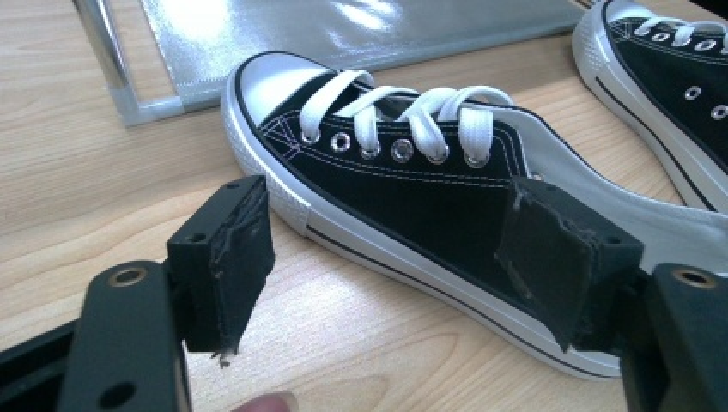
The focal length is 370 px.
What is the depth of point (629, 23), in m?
0.296
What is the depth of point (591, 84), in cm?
31.1
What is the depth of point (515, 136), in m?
0.144
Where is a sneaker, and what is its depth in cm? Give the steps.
Pixel: (390, 162)
Edge pixels: (419, 288), (514, 107)
Apparent size = √((514 - 419)² + (288 - 107)²) = 204 px
True size ≈ 9.0 cm
Distance = focal length · true size / apparent size = 370 · 9.0 / 204 = 16.3 cm
